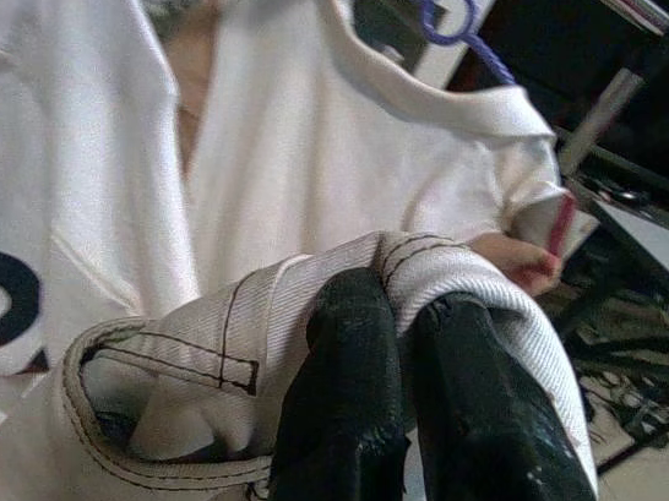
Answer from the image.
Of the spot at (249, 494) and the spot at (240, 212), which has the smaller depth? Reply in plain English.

It looks like the spot at (249, 494) is nearer.

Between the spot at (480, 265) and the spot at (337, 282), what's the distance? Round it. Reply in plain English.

Roughly 1in in a straight line.

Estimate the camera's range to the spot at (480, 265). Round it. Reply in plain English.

I'd estimate 3in.

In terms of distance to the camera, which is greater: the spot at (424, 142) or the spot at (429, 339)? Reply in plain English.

Looks like the spot at (424, 142).

